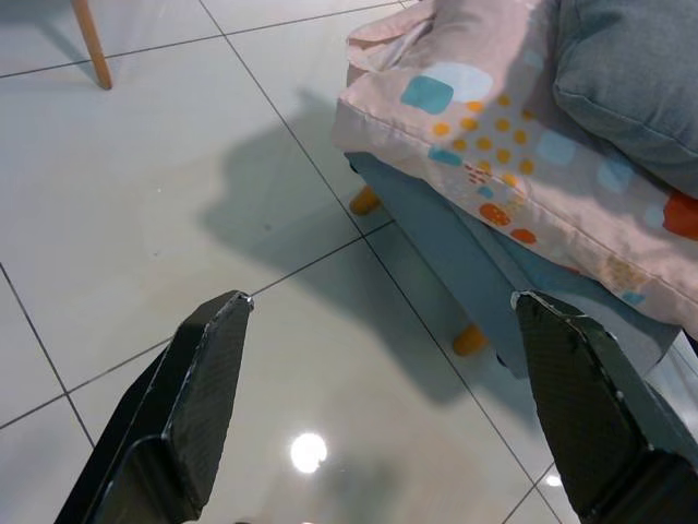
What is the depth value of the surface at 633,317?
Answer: Depth: 55.0 cm.
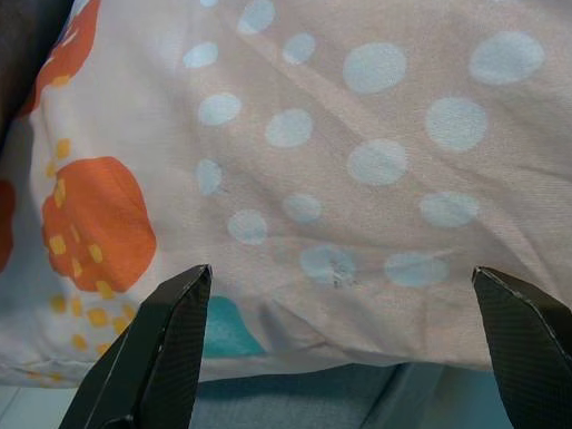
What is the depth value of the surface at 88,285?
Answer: Depth: 21.0 cm.
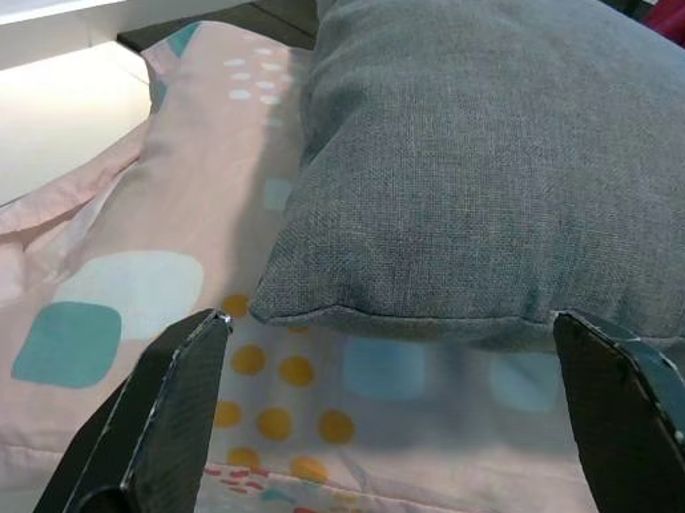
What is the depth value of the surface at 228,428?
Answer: Depth: 23.5 cm.
